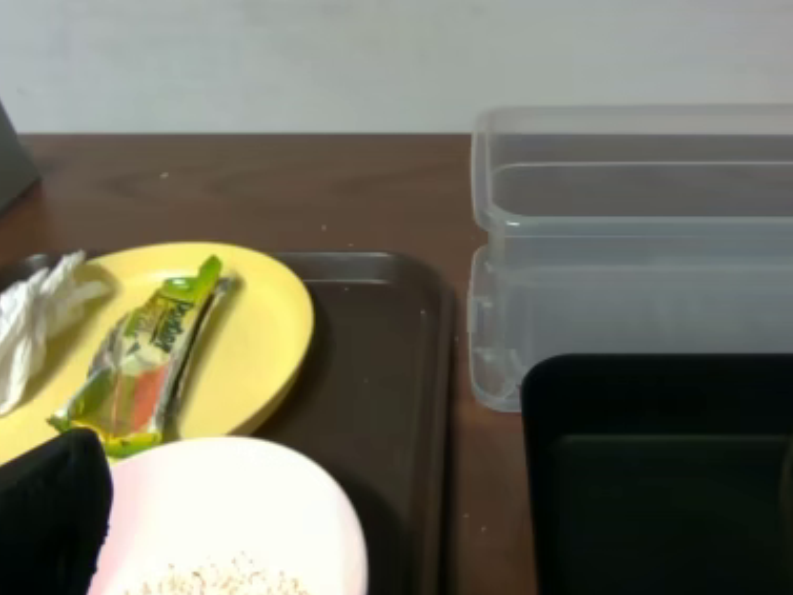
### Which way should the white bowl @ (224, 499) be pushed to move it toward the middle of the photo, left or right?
Right

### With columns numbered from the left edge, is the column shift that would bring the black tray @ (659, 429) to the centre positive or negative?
Negative

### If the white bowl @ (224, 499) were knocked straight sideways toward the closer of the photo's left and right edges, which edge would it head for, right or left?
Left

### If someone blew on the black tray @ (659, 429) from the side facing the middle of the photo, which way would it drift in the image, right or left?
Right

